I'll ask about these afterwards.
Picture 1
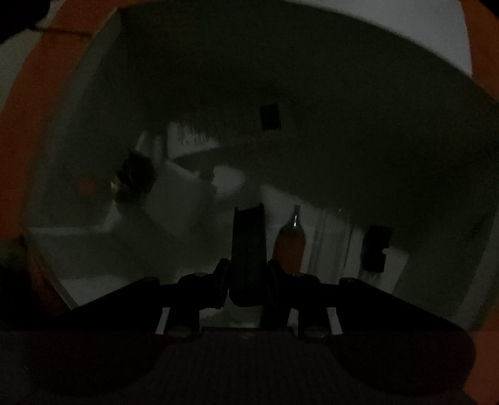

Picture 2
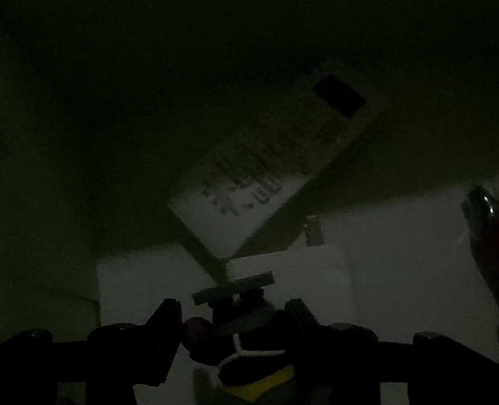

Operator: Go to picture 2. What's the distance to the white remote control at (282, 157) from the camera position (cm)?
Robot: ~20.9 cm
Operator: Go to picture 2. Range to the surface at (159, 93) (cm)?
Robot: ~23.7 cm
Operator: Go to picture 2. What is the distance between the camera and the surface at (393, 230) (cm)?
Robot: ~21.6 cm
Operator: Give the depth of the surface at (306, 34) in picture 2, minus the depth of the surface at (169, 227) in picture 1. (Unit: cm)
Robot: -3.2 cm
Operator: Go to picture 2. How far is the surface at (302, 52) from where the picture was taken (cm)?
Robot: ~22.9 cm
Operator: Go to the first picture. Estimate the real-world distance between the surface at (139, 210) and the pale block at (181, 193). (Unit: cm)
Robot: ~6.3 cm
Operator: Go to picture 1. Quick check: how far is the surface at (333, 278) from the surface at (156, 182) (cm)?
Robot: ~21.9 cm
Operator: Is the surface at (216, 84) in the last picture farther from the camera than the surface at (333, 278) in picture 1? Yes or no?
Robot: yes
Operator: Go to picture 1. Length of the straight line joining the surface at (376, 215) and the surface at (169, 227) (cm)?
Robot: ~21.6 cm
